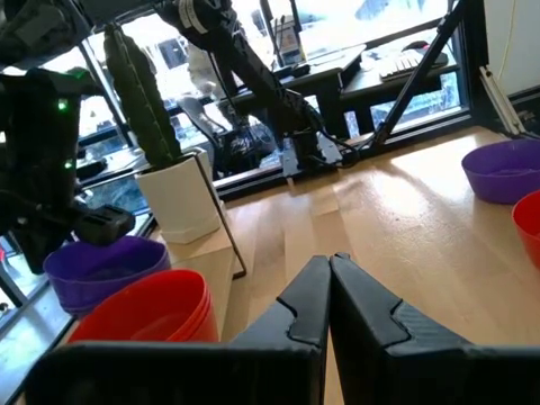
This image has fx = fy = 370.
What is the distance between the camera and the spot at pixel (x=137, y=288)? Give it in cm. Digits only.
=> 35.1
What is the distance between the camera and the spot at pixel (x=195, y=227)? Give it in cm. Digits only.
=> 65.0
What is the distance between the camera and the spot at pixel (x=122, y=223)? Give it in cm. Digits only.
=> 40.6
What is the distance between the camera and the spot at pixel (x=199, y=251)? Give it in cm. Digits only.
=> 61.3
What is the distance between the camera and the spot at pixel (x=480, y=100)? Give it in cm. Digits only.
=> 68.0
